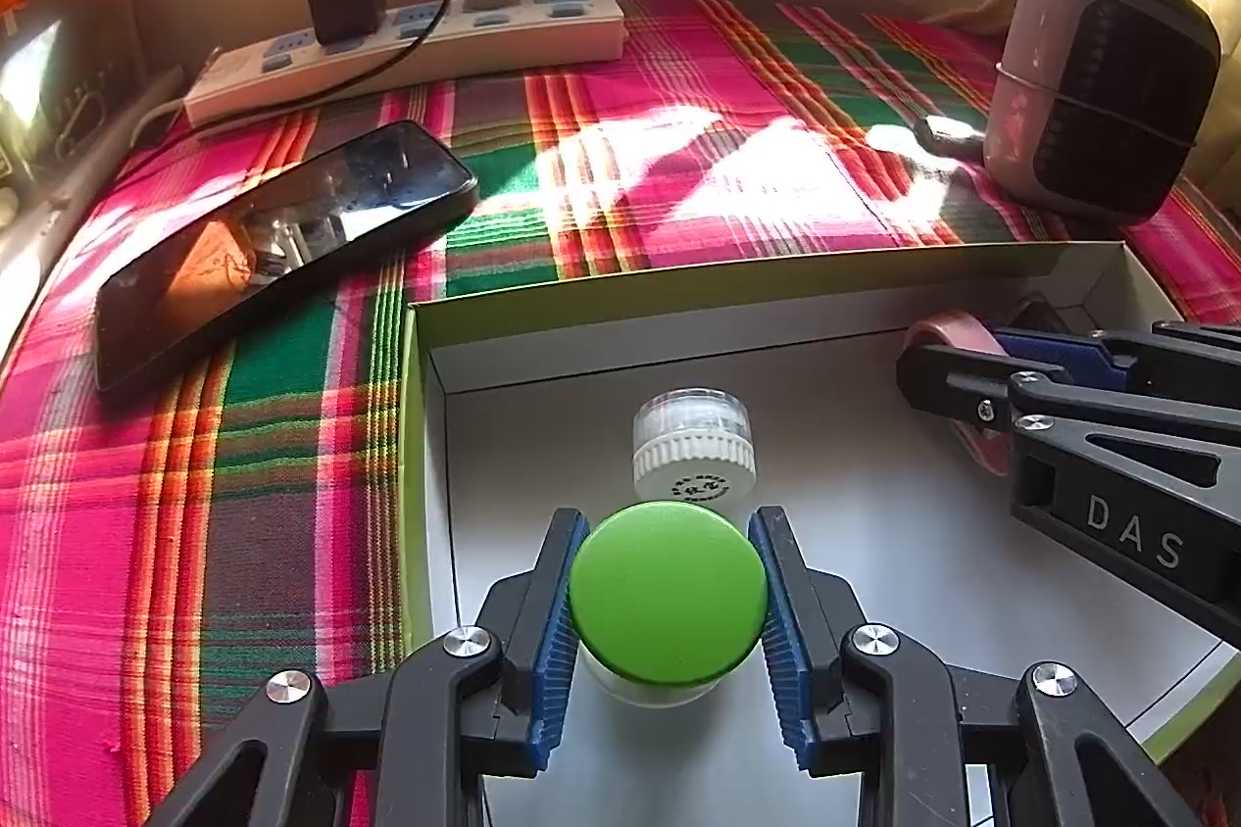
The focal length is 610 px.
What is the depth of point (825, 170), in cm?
24.2
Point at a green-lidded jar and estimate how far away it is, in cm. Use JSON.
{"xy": [668, 594], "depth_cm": 9.4}
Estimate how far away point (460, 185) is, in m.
0.200
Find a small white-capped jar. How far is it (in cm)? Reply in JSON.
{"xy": [694, 442], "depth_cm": 12.4}
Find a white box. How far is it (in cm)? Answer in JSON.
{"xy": [864, 334], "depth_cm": 18.0}
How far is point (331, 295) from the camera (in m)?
0.179
